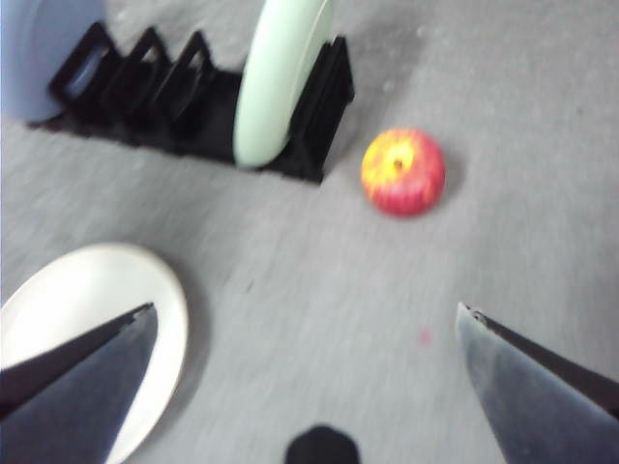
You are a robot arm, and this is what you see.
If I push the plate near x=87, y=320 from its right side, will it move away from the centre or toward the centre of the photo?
away from the centre
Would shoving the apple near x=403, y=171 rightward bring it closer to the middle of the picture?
no
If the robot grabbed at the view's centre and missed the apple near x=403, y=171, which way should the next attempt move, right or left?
right
